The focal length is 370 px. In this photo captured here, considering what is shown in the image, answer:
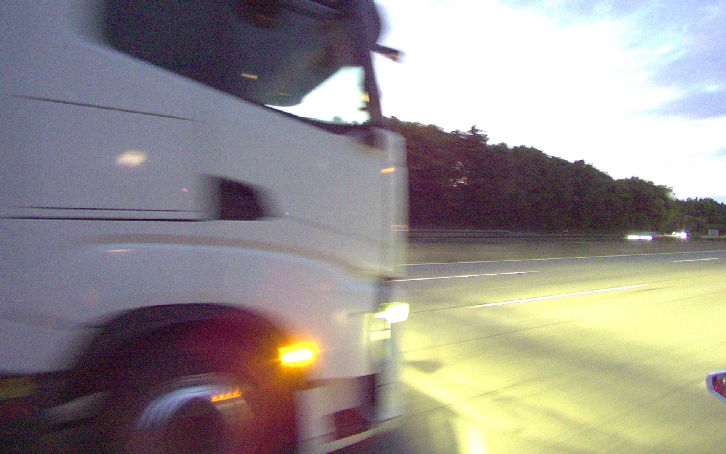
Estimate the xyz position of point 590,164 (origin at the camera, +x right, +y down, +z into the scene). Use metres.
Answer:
(41.44, -11.62, 68.56)

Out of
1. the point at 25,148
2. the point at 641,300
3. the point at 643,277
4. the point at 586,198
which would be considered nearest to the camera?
the point at 25,148

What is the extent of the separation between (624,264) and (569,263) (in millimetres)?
2613

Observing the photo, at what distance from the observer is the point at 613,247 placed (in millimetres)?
25364

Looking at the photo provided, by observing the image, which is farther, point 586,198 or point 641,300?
point 586,198

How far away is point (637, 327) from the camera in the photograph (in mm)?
5965

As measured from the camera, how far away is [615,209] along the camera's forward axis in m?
74.2

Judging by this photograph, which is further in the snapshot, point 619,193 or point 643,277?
point 619,193

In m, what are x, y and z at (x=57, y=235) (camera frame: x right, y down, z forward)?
(-1.29, 0.02, 1.55)

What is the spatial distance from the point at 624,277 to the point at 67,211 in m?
14.8

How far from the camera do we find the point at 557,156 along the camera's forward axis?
222 ft

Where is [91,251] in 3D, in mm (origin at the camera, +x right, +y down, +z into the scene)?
(-1217, 90, 1654)

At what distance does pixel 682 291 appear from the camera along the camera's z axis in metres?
9.64

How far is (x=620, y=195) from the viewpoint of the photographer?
72.6m

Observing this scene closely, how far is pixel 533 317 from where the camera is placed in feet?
21.0

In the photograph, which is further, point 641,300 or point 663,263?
point 663,263

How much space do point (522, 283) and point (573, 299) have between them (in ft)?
7.33

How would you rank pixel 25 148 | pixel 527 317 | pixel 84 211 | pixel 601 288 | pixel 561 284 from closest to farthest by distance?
1. pixel 25 148
2. pixel 84 211
3. pixel 527 317
4. pixel 601 288
5. pixel 561 284

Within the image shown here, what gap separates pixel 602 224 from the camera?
74.6 metres

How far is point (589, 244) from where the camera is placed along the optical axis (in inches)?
934

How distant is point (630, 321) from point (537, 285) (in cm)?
406

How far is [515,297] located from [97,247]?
27.3 feet

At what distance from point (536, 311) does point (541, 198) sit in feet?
186
